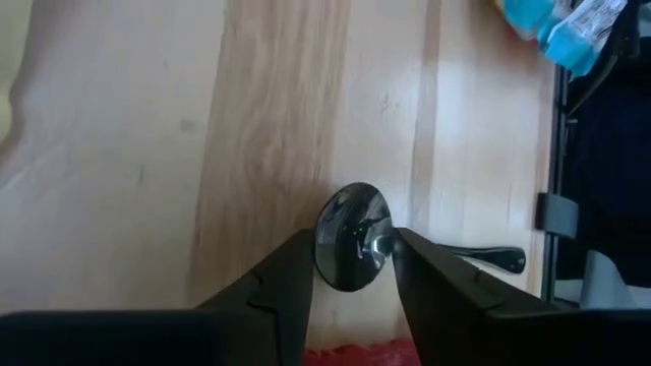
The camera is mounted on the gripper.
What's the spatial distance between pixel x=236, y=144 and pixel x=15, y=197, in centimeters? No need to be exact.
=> about 5 centimeters
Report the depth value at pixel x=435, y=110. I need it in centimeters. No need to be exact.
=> about 16 centimeters
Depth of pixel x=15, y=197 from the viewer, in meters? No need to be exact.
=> about 0.07 meters
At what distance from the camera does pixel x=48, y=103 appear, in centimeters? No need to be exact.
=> about 8 centimeters
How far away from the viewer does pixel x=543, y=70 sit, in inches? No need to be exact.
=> about 9 inches
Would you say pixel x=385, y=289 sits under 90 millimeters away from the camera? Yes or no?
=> no
